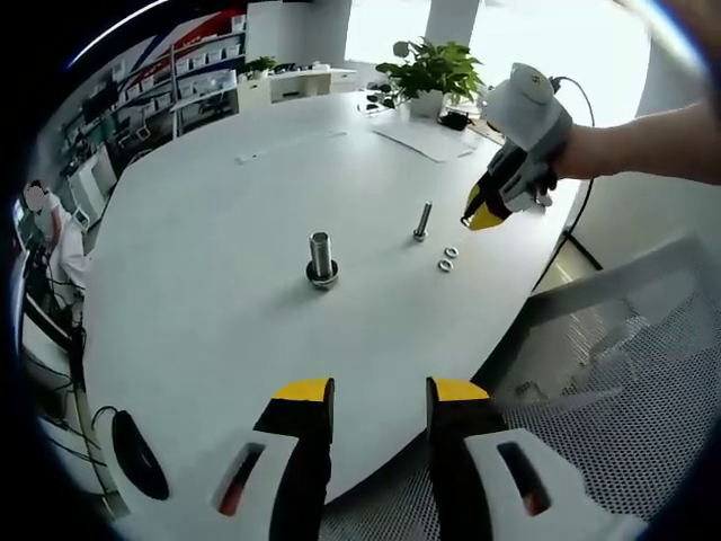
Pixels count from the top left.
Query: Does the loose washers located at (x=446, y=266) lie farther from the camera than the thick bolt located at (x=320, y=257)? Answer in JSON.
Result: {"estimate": true}
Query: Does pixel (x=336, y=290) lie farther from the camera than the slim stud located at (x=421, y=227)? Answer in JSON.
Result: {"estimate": false}
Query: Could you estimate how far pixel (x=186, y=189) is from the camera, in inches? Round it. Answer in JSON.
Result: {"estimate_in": 15}
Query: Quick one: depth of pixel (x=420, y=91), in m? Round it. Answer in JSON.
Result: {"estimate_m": 0.67}
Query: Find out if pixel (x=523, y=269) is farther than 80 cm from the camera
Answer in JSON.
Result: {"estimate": false}
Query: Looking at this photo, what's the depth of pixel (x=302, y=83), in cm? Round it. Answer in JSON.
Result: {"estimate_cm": 273}
